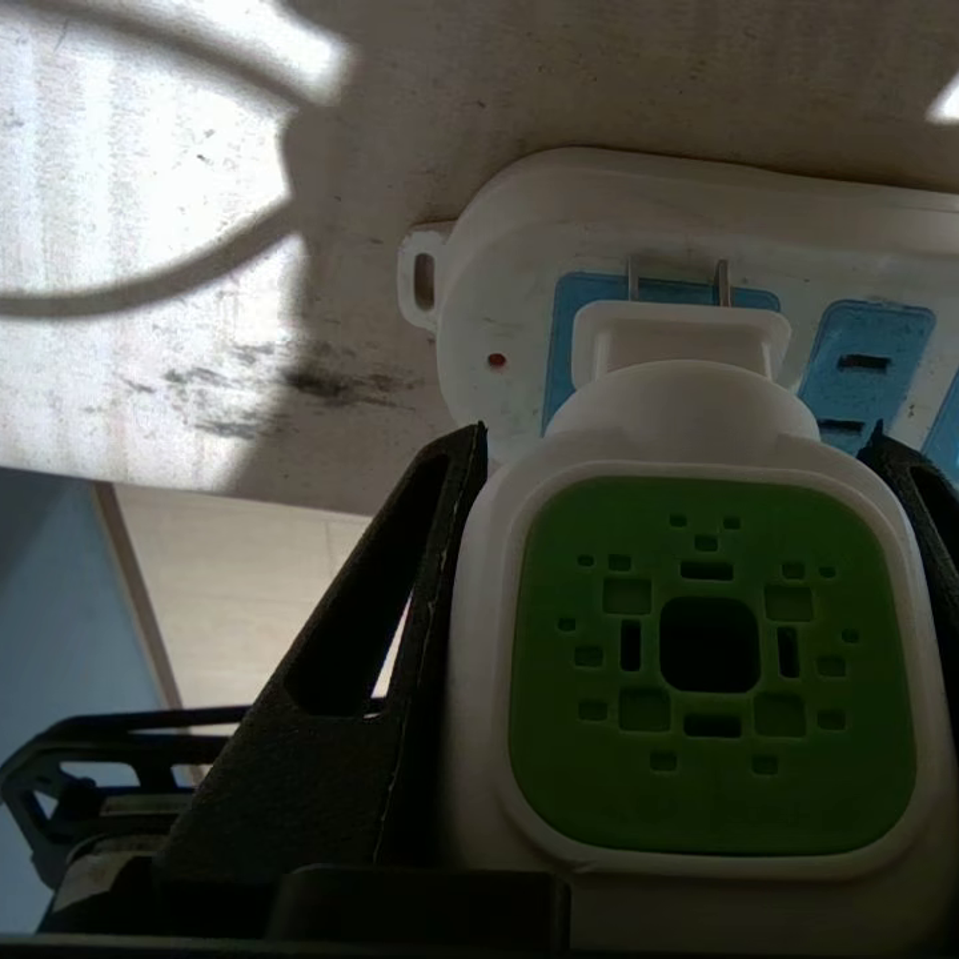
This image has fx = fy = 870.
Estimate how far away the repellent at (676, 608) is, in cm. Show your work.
Actual size ~ 4.8 cm
Opposite edges: (452, 608), (930, 608)
Size in the image = 930 - 452 = 478 px
Distance from the camera = focal length * actual size / size in the image = 870 * 4.8 / 478 = 8.7 cm
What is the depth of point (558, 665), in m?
0.080
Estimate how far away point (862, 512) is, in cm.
8.9
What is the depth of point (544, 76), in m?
0.145
